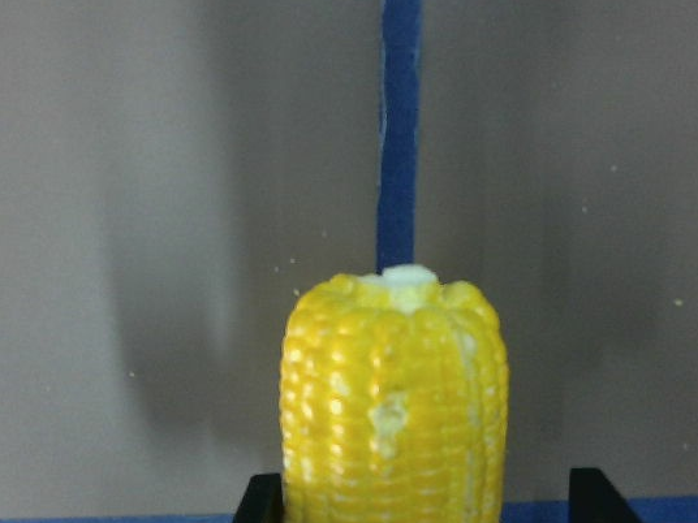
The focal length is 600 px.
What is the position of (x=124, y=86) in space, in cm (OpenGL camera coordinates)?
(-5.5, 4.3, -15.2)

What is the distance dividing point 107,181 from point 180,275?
0.096 ft

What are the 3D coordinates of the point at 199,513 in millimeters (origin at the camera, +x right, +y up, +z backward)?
(-42, -71, -171)

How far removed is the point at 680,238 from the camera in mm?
164

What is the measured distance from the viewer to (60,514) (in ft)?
0.55

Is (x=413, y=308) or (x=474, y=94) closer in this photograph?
(x=413, y=308)

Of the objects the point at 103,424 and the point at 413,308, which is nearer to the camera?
the point at 413,308

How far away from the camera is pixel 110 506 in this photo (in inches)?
6.66

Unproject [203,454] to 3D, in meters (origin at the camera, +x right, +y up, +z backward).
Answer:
(-0.040, -0.054, -0.168)

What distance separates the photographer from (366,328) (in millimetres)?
120

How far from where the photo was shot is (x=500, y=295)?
16.5 centimetres

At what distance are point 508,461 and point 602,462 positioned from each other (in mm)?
29

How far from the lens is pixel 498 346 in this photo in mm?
125

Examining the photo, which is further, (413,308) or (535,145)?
(535,145)

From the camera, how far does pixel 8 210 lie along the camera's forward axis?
6.13 inches

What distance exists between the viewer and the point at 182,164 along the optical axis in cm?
15.6

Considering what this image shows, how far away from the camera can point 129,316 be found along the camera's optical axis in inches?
6.34

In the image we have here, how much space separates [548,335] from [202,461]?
103mm

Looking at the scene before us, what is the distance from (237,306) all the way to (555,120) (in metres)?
0.10

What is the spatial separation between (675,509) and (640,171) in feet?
0.34

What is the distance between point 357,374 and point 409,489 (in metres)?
0.03
